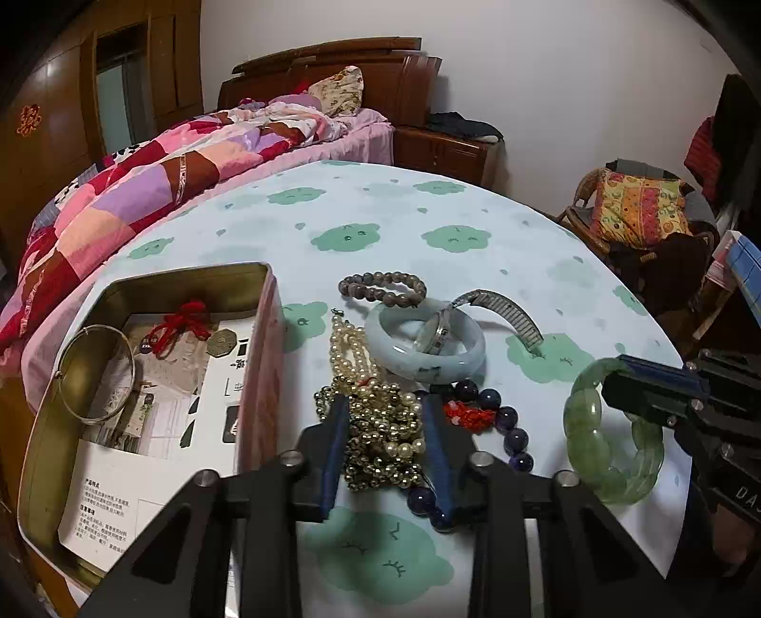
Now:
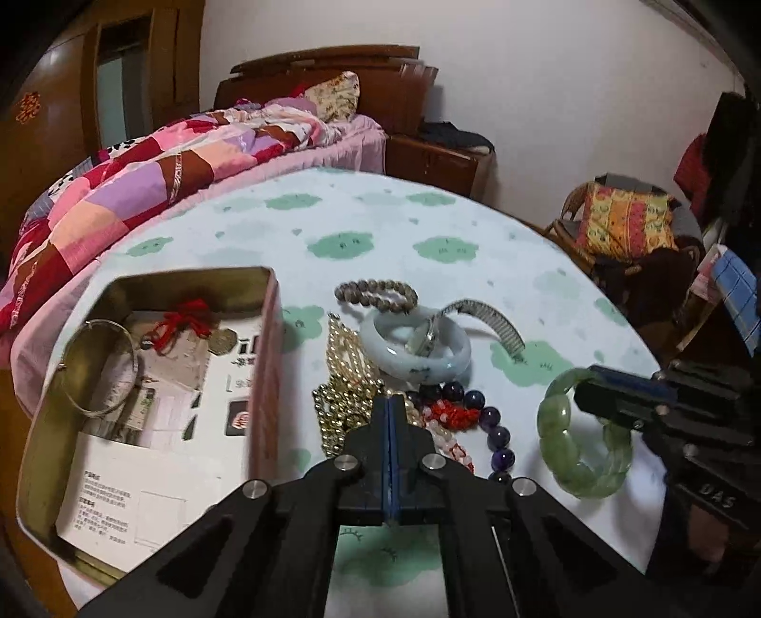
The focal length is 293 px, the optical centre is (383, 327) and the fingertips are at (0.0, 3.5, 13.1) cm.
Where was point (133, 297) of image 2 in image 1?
[132, 300]
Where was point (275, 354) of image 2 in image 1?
[275, 354]
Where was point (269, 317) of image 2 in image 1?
[266, 315]
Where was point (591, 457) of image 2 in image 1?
[619, 458]
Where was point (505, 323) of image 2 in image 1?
[521, 315]
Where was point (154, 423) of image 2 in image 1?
[152, 429]
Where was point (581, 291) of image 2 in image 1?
[599, 279]
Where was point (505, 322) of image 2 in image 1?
[522, 313]
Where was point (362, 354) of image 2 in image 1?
[368, 352]
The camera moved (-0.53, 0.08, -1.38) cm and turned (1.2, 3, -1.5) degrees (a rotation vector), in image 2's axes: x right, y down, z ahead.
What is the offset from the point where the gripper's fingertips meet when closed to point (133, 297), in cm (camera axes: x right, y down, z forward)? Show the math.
In image 1: (132, 300)
Lens distortion: too large to triangulate
Depth ≈ 17.1 cm
Right of the camera ≈ -20.1 cm
Down from the camera ≈ -2.4 cm
From the fingertips = (right, down, depth) − fingertips = (-20.1, -2.4, 17.1) − (0.0, 3.5, 13.1) = (-20.1, -5.9, 4.0) cm
Between the fingers? no
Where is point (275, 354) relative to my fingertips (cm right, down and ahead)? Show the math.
In image 1: (275, 354)
Lens distortion: small
Without the rotation = (275, 354) rotated by (-1.2, -3, 1.5) degrees = (256, 358)
Disparity in x = 256 − 275 = -19 px
Pixels from centre = 256 − 383 = -127 px
Depth = (focal length × move right − pixels from centre × move ahead) ÷ disparity = (293 × (-0.53) − (-127) × (-1.38)) ÷ (-19) = (-155.29 − 175.26) ÷ (-19) = -330.55 ÷ (-19) = 17.4 cm
Right of the camera ≈ -6.7 cm
Down from the camera ≈ 1.7 cm
From the fingertips = (right, down, depth) − fingertips = (-6.7, 1.7, 17.4) − (0.0, 3.5, 13.1) = (-6.7, -1.8, 4.3) cm
Between the fingers? no
